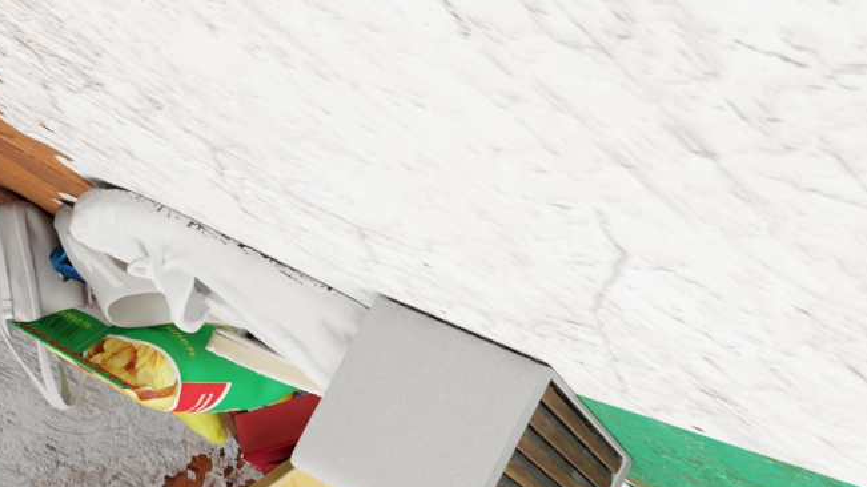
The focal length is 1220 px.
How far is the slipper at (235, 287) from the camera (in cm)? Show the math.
Edge pixels: (70, 216), (346, 353)
True size across the view ~ 21.7 cm
Apparent size = sqrt((346 - 70)**2 + (353 - 216)**2) = 308 px
Distance from the camera = focal length * true size / apparent size = 1220 * 21.7 / 308 = 86.0 cm
